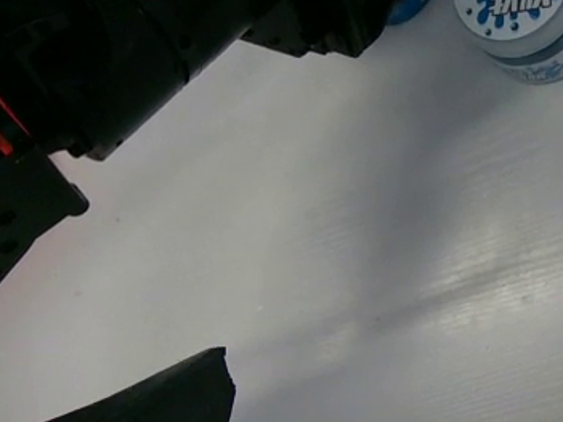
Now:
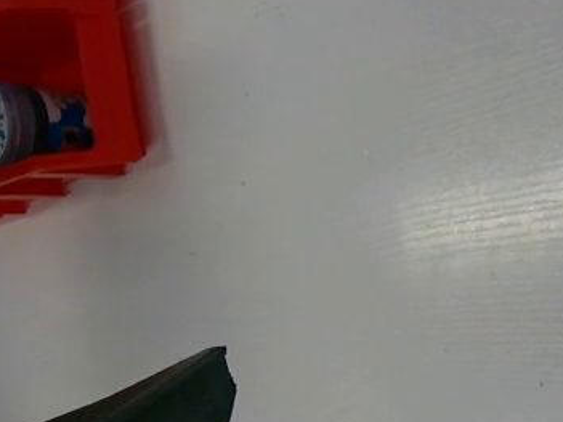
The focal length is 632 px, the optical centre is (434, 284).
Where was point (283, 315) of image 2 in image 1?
[160, 324]
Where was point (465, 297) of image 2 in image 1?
[307, 264]
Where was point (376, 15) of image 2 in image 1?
hidden
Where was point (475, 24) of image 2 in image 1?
hidden
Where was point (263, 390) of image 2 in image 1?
hidden
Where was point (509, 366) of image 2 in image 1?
[349, 311]
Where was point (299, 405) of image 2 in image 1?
hidden
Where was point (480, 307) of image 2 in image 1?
[319, 268]
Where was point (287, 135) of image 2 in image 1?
[147, 168]
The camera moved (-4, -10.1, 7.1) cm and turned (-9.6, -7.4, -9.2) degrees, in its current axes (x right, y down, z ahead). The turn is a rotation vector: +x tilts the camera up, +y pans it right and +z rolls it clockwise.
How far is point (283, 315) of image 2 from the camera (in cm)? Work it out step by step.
Match in image 1: (160, 324)
Lens distortion: small
Corrected for the turn = (160, 324) rotated by (9.6, 7.4, 9.2) degrees = (256, 182)
Disparity in y = 182 - 315 = -133 px
Pixels from centre = 182 - 284 = -102 px
Depth = (focal length · move down - pixels from centre · move ahead) / disparity = (632 · (-10.1) - (-102) · 7.1) / (-133) = (-6383.2 - (-724.2)) / (-133) = -5659 / (-133) = 42.5 cm
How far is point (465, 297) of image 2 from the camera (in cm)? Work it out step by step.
Match in image 1: (307, 264)
Lens distortion: small
Corrected for the turn = (307, 264) rotated by (9.6, 7.4, 9.2) degrees = (402, 144)
Disparity in y = 144 - 297 = -153 px
Pixels from centre = 144 - 284 = -140 px
Depth = (focal length · move down - pixels from centre · move ahead) / disparity = (632 · (-10.1) - (-140) · 7.1) / (-153) = (-6383.2 - (-994)) / (-153) = -5389.2 / (-153) = 35.2 cm
